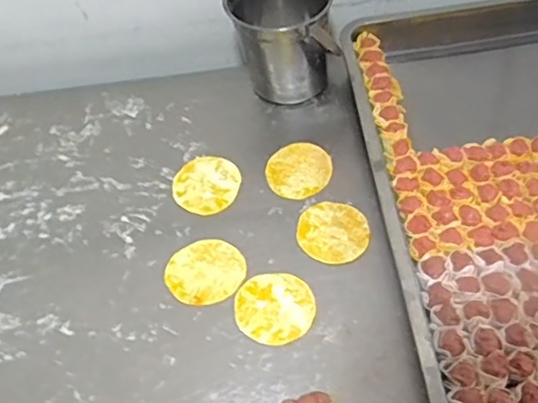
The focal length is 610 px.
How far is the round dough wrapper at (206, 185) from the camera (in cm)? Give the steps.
Edges: (171, 185), (241, 185)
Physical size ≈ 8.7 cm
Size in the image = 241 - 171 = 70 px
Depth = focal length × physical size / size in the image = 610 × 8.7 / 70 = 75.8 cm
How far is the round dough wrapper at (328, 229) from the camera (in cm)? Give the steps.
Edges: (295, 233), (371, 233)
Physical size ≈ 8.8 cm
Size in the image = 371 - 295 = 76 px
Depth = focal length × physical size / size in the image = 610 × 8.8 / 76 = 70.6 cm
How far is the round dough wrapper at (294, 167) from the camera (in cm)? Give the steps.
Edges: (264, 170), (333, 170)
Physical size ≈ 8.7 cm
Size in the image = 333 - 264 = 69 px
Depth = focal length × physical size / size in the image = 610 × 8.7 / 69 = 76.9 cm
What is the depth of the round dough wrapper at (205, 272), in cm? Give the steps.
Edges: (163, 272), (247, 272)
Physical size ≈ 9.4 cm
Size in the image = 247 - 163 = 84 px
Depth = focal length × physical size / size in the image = 610 × 9.4 / 84 = 68.3 cm
